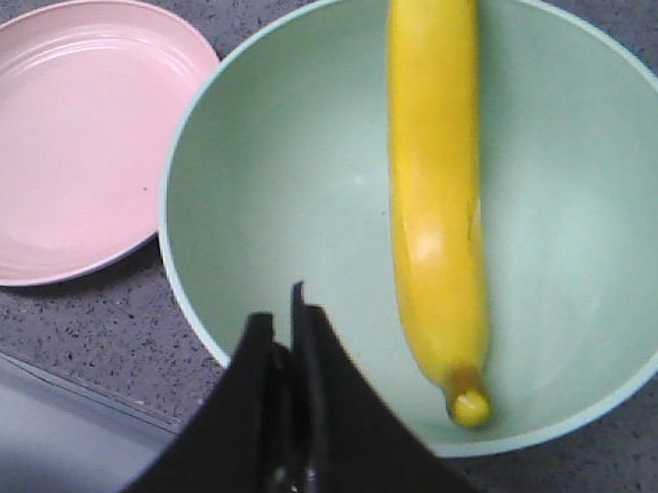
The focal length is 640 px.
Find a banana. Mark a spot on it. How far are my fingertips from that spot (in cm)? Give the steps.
Where the fingertips would meet: pixel (292, 360), depth ≈ 11.7 cm
Banana: pixel (431, 20), depth ≈ 25.8 cm
Forward = object depth - fingertip depth = 25.8 - 11.7 = 14.1 cm
Right of the fingertips ≈ 6.0 cm
Down from the fingertips ≈ -9.8 cm
Total distance = sqrt(forward^2 + right^2 + down^2) = sqrt(14.1^2 + 6.0^2 + (-9.8)^2) = 18.2 cm
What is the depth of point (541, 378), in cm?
25.0
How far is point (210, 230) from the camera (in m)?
0.272
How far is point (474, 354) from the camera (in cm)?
25.3
